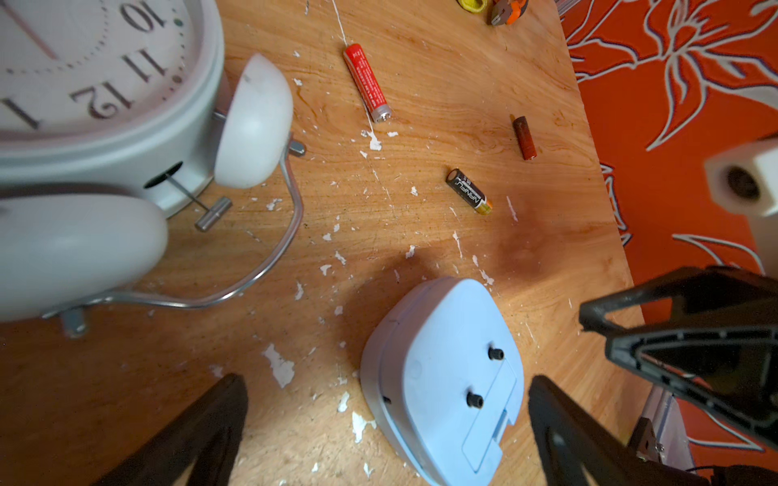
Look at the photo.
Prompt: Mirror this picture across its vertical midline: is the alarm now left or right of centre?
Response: Right

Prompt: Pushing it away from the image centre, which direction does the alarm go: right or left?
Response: Left

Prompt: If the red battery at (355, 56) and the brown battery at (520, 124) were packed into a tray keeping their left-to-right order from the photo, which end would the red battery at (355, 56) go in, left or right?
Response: Left

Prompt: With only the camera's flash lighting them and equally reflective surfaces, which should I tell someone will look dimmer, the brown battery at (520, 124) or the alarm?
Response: The brown battery

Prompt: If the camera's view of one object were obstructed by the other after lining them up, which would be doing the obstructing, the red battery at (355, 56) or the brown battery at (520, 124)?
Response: The red battery

